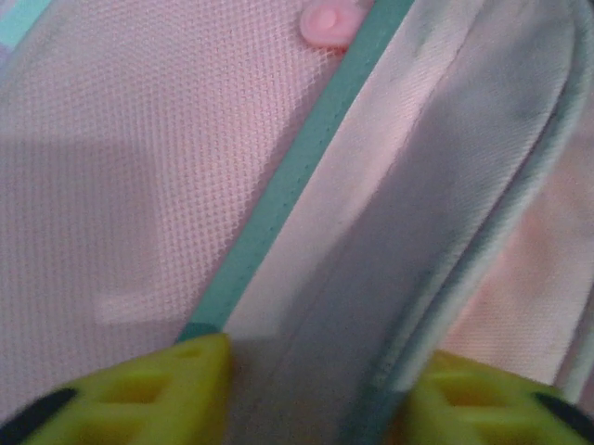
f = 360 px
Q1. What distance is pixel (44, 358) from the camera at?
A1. 3.5 inches

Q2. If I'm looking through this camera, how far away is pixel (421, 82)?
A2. 3.5 inches

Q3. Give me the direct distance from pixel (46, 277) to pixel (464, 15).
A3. 4.9 inches

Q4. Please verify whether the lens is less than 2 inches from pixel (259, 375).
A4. no

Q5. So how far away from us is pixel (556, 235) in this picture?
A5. 3.6 inches

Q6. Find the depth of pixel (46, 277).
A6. 3.6 inches

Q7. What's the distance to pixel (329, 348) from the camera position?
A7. 3.2 inches

